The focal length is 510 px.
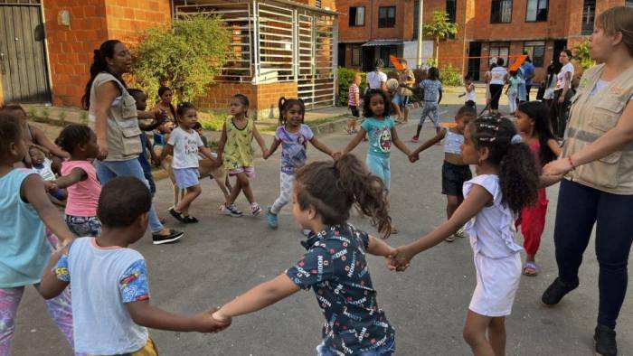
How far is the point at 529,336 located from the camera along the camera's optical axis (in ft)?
11.0

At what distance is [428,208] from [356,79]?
9.09 m

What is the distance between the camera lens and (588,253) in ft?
15.9

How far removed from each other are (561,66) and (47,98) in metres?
12.6

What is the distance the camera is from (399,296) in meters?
3.94

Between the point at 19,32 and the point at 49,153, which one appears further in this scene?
the point at 19,32

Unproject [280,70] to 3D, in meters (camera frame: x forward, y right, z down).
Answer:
(15.62, -1.10, -3.30)

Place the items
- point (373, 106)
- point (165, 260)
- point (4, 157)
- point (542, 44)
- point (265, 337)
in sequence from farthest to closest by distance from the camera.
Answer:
1. point (542, 44)
2. point (373, 106)
3. point (165, 260)
4. point (265, 337)
5. point (4, 157)

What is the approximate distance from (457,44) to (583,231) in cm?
4016

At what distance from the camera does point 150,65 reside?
11.1 metres

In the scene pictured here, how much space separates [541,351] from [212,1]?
13.2 meters

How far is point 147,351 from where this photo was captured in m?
2.12

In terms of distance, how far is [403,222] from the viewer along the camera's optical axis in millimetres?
5789

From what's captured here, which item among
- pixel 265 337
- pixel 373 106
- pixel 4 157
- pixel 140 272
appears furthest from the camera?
pixel 373 106

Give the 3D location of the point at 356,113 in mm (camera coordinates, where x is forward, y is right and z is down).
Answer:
(14234, 1128, -1813)

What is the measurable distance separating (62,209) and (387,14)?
42.5m

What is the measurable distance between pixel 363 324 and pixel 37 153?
182 inches

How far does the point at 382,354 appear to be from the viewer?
2086mm

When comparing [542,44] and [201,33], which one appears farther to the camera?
[542,44]

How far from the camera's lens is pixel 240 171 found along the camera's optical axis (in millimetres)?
5809

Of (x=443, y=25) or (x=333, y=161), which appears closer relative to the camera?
(x=333, y=161)

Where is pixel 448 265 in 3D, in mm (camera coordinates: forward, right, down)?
(4555, 1180, 783)

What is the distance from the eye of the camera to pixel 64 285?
80.0 inches
